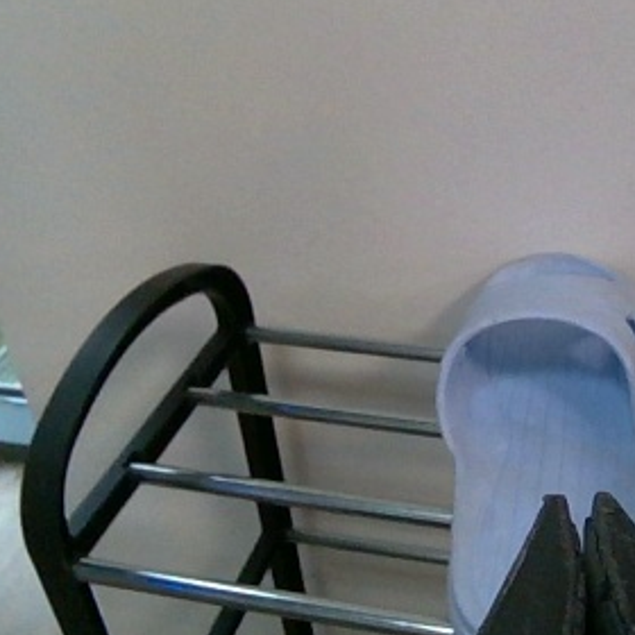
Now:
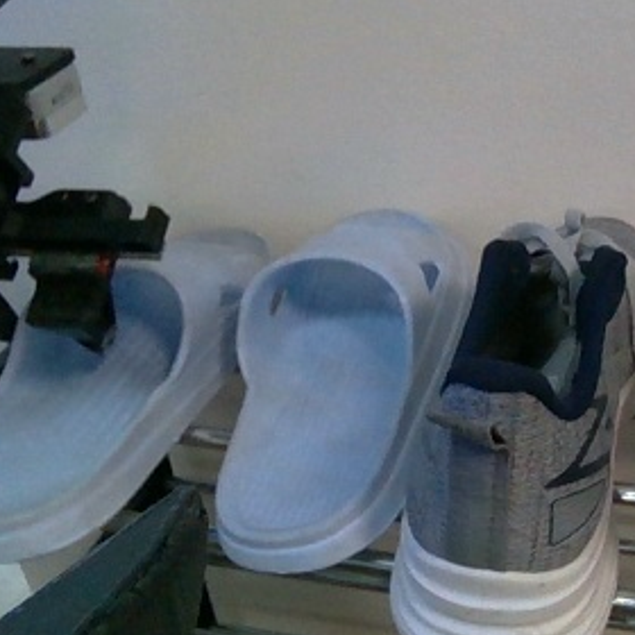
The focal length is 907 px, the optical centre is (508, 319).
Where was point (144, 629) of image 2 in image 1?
on the gripper
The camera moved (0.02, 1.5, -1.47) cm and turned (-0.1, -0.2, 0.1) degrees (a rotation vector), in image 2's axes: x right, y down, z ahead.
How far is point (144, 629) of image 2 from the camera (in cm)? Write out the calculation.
In image 1: it moves with the camera, so can't triangulate
Depth ≈ 8.3 cm
